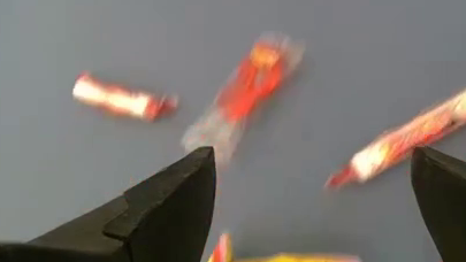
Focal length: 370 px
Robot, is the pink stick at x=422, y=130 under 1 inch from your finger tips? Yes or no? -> no
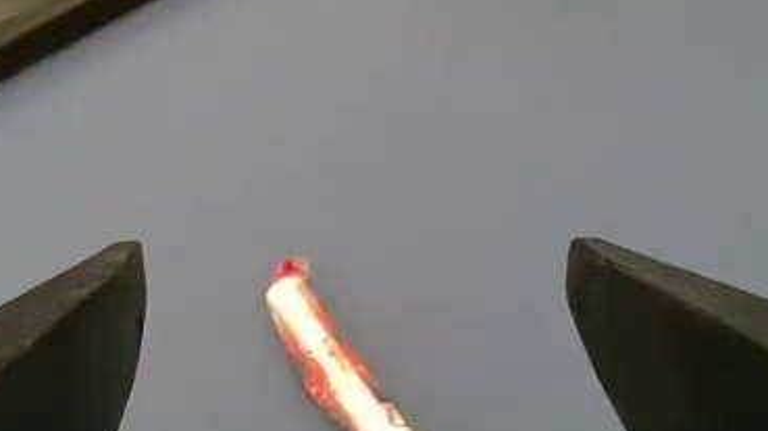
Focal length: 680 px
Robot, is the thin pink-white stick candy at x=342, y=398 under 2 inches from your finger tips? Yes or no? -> no
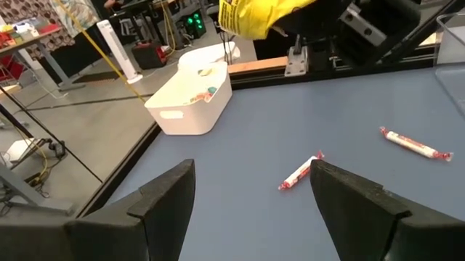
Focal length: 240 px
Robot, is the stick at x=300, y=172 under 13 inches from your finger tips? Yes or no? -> yes
